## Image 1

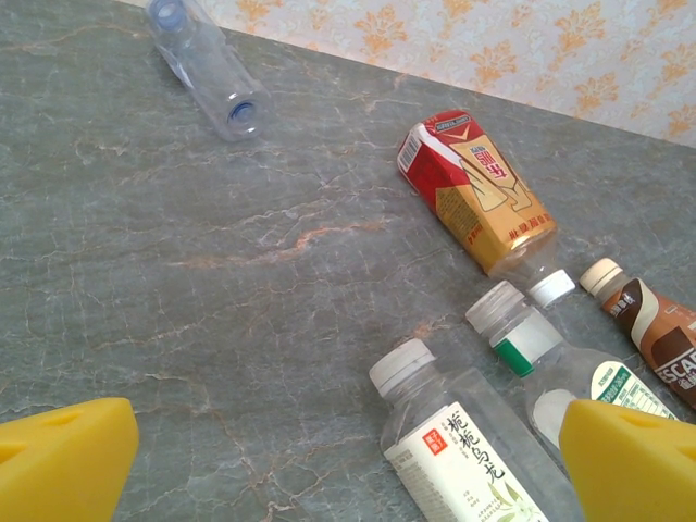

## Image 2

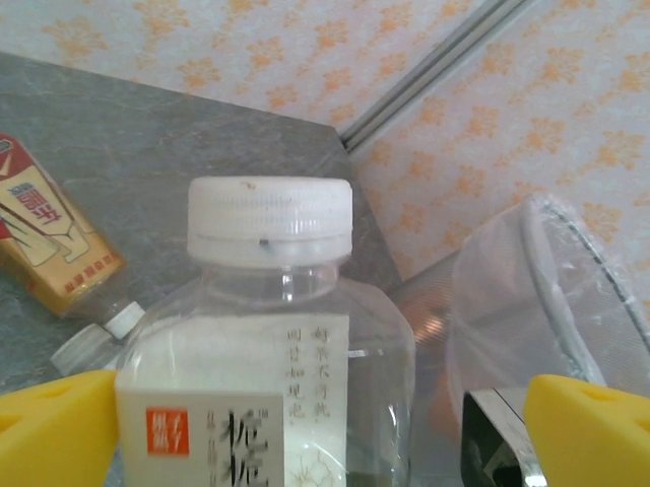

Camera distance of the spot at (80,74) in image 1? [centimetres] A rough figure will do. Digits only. 37
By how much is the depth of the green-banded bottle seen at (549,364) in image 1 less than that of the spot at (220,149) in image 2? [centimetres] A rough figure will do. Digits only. 26
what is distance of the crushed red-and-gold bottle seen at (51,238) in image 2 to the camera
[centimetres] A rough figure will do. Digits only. 29
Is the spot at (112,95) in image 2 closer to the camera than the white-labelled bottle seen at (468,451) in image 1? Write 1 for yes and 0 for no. 0
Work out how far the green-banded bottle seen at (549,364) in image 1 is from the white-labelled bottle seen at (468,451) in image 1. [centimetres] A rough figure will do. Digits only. 10
